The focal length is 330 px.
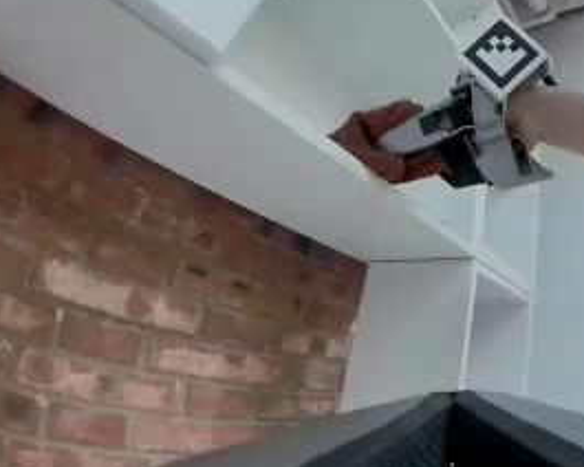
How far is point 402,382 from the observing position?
0.466 m

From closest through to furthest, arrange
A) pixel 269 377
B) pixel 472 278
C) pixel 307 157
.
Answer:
pixel 307 157, pixel 472 278, pixel 269 377

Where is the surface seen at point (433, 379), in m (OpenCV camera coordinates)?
(0.185, 0.214, 0.422)

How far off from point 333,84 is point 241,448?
644mm

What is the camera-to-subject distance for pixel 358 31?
51.5 cm

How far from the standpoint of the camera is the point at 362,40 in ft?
1.731

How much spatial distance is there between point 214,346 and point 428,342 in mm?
333

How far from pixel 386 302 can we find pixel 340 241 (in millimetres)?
134

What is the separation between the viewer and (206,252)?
0.555 m

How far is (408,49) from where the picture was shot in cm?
50.4

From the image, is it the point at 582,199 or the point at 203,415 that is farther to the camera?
the point at 582,199

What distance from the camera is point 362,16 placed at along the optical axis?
48.1 centimetres

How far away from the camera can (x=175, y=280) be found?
20.76 inches

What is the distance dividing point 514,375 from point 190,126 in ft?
2.258

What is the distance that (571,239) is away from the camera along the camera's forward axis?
80.3cm

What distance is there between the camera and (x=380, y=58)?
1.801 feet

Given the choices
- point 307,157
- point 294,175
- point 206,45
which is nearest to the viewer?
point 206,45

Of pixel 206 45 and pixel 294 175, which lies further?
pixel 294 175

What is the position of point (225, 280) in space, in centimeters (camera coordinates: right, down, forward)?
(-10.7, 7.5, 56.9)

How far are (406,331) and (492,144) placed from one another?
0.339 metres

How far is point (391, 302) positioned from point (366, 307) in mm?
57

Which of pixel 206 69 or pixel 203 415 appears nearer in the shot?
pixel 206 69

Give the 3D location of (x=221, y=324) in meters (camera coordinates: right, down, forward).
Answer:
(-0.116, 0.143, 0.557)
